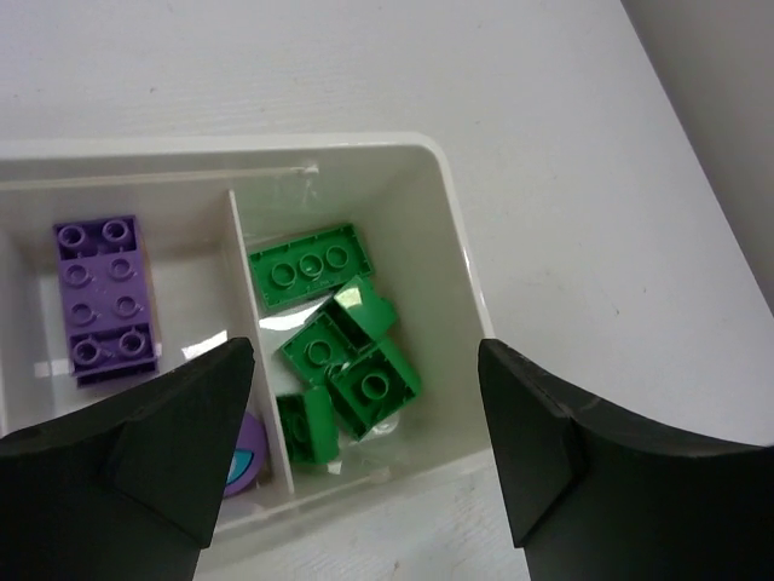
The distance between the lens and the purple brick at (105, 301) is 19 centimetres.
Physically, the purple brick at (105, 301) is about 7 centimetres in length.
The estimated depth of the green brick at (294, 271) from the camera is 25 centimetres.
